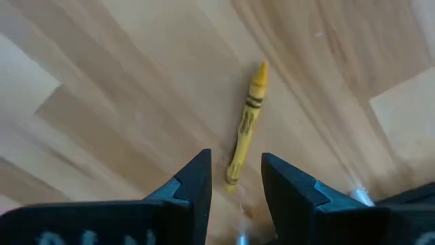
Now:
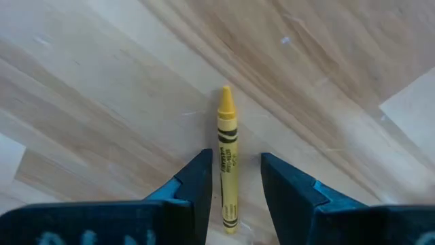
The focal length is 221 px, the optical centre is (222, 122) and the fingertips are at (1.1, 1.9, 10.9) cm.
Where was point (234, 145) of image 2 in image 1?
[257, 112]
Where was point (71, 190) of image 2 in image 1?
[90, 135]
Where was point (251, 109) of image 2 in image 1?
[276, 85]
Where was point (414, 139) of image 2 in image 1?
[386, 131]
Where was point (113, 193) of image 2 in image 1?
[132, 142]
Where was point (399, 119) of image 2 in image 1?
[381, 114]
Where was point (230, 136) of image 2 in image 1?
[255, 102]
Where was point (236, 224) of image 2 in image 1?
[236, 184]
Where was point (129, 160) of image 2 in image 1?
[158, 112]
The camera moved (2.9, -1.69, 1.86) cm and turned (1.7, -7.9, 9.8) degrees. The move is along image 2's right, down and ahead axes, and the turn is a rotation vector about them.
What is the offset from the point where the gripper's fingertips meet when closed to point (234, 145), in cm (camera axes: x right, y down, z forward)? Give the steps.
In image 1: (257, 112)
Lens distortion: small
Without the rotation = (257, 112) rotated by (-1.7, 7.9, -9.8) degrees = (287, 110)
Parallax in x = 287 - 234 = 53 px
Pixels from centre = 287 - 222 = 65 px
Depth = (focal length × move right - pixels from centre × move ahead) / parallax = (221 × 2.9 - 65 × 1.86) / 53 = (640.9 - 120.9) / 53 = 520 / 53 = 9.8 cm
Right of the camera = (x - centre x) × depth / focal length = (234 - 222) × 9.8 / 221 = 0.5 cm
Down from the camera = (y - centre y) × depth / focal length = (145 - 122) × 9.8 / 221 = 1.0 cm
From the fingertips = (right, down, depth) - fingertips = (0.5, 1.0, 9.8) - (1.1, 1.9, 10.9) = (-0.6, -0.9, -1.1) cm
Between the fingers? maybe
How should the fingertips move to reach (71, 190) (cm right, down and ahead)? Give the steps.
In image 1: (90, 135)
Lens distortion: small
Without the rotation = (90, 135) rotated by (-1.7, 7.9, -9.8) degrees = (132, 159)
Parallax in x = 132 - 71 = 61 px
Pixels from centre = 132 - 222 = -90 px
Depth = (focal length × move right - pixels from centre × move ahead) / parallax = (221 × 2.9 - (-90) × 1.86) / 61 = (640.9 - (-167.4)) / 61 = 808.3 / 61 = 13.3 cm
Right of the camera = (x - centre x) × depth / focal length = (71 - 222) × 13.3 / 221 = -9.1 cm
Down from the camera = (y - centre y) × depth / focal length = (190 - 122) × 13.3 / 221 = 4.1 cm
From the fingertips = (right, down, depth) - fingertips = (-9.1, 4.1, 13.3) - (1.1, 1.9, 10.9) = (-10.2, 2.2, 2.4) cm
Between the fingers? no
